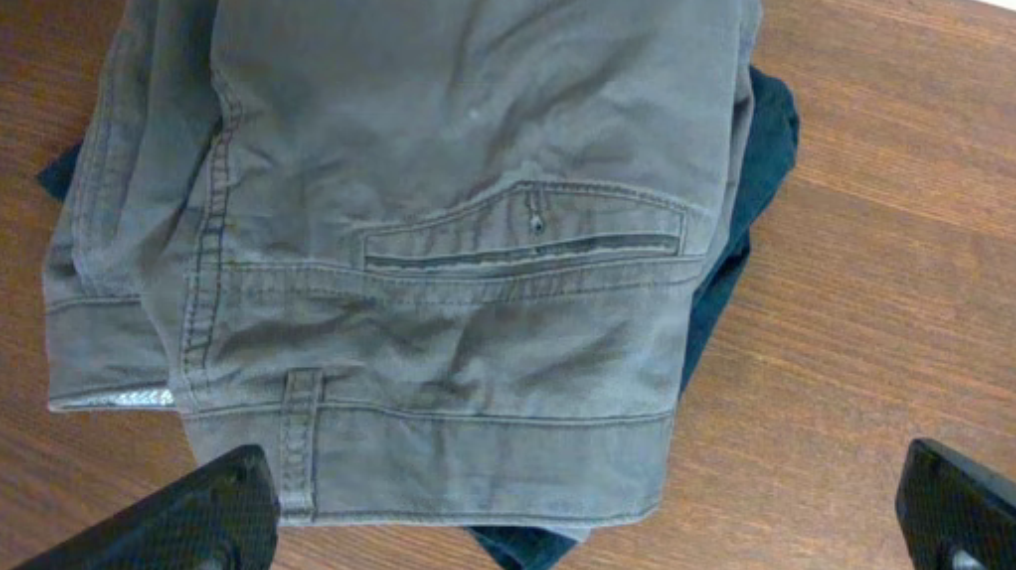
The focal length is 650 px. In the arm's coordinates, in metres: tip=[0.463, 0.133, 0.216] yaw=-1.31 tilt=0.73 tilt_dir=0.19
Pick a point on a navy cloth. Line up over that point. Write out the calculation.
Navy cloth: at (525, 549)
Where the gripper would land: (565, 450)
Gap right in the picture: about -0.015 m
Gap up in the picture: about -0.041 m
Picture right, in the arm's axes = (cos(yaw), sin(yaw)) = (cos(-1.31), sin(-1.31)) = (0.258, -0.966)
Picture up, in the arm's axes = (-sin(yaw), cos(yaw)) = (0.966, 0.258)
Move = gap right * picture right + gap up * picture up = -0.015 * (0.258, -0.966) + (-0.041) * (0.966, 0.258) = (-0.043, 0.004) m
New position = tip + move = (0.463, 0.133) + (-0.043, 0.004) = (0.420, 0.137) m
Length of the move = sqrt((-0.043)^2 + 0.004^2) = 0.043 m
Lined up before the move (within 0.02 m)? 0.043 >= 0.02, so no
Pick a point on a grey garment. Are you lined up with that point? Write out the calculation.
Grey garment: at (388, 241)
Where the gripper would land: (565, 450)
Gap right in the picture: about -0.070 m
Gap up in the picture: about 0.078 m
Picture right, in the arm's axes = (cos(yaw), sin(yaw)) = (cos(-1.31), sin(-1.31)) = (0.258, -0.966)
Picture up, in the arm's axes = (-sin(yaw), cos(yaw)) = (0.966, 0.258)
Move = gap right * picture right + gap up * picture up = -0.070 * (0.258, -0.966) + 0.078 * (0.966, 0.258) = (0.057, 0.088) m
New position = tip + move = (0.463, 0.133) + (0.057, 0.088) = (0.520, 0.221) m
Length of the move = sqrt(0.057^2 + 0.088^2) = 0.105 m
Lined up (within 0.02 m)? 0.105 >= 0.02, so no
